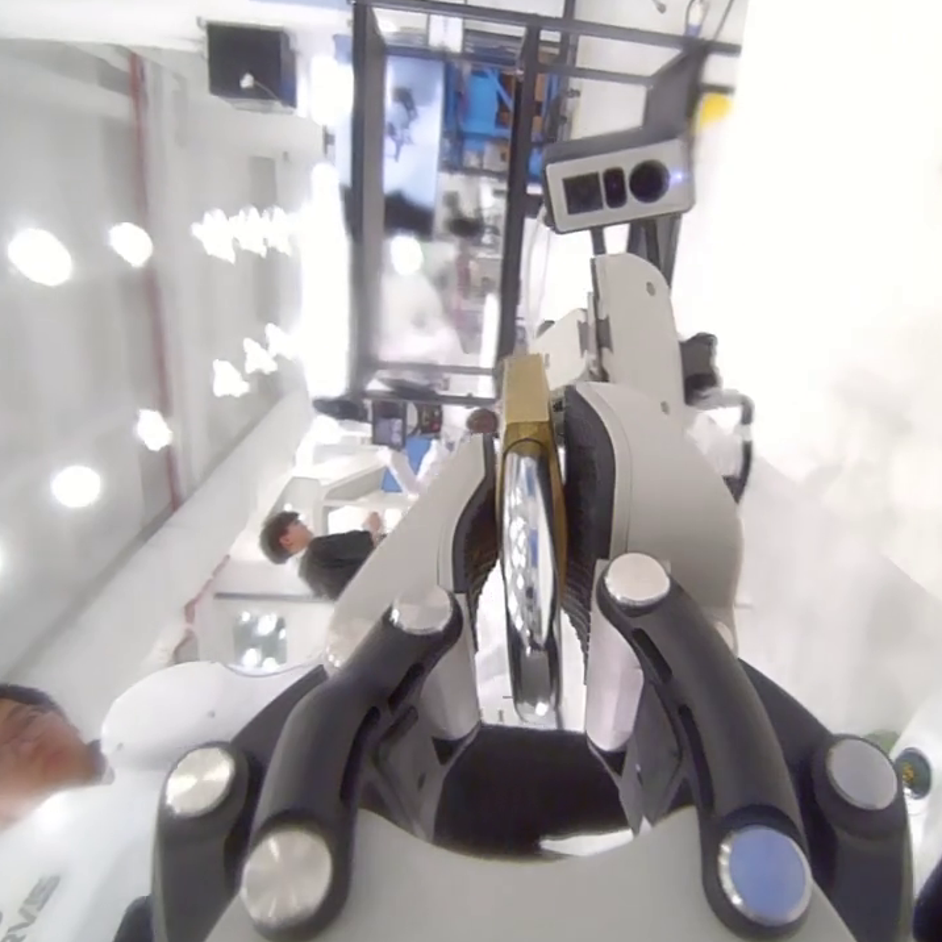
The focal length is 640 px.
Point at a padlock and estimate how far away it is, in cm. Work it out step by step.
Position in the image: (525, 450)
Opposite edges: (500, 535), (565, 533)
Size in pixels = sqrt((565 - 500)^2 + (535 - 533)^2) = 65 px
True size ≈ 1.1 cm
Distance from the camera = focal length * true size / size in pixels = 640 * 1.1 / 65 = 10.8 cm
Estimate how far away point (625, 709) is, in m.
0.09
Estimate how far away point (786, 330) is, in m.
0.50
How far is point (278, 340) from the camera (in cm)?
584.0
